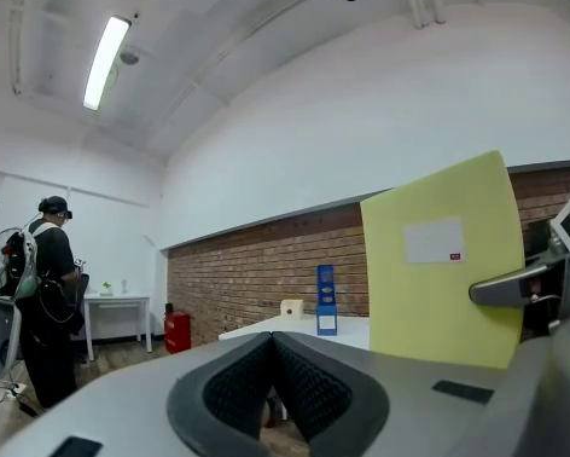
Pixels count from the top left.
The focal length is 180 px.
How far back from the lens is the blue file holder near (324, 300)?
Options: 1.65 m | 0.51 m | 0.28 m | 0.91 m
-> 0.91 m
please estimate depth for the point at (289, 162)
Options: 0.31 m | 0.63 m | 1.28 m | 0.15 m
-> 1.28 m
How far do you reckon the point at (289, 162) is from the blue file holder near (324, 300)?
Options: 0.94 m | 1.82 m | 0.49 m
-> 0.94 m
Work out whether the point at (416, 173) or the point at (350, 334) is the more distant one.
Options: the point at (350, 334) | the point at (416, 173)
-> the point at (416, 173)
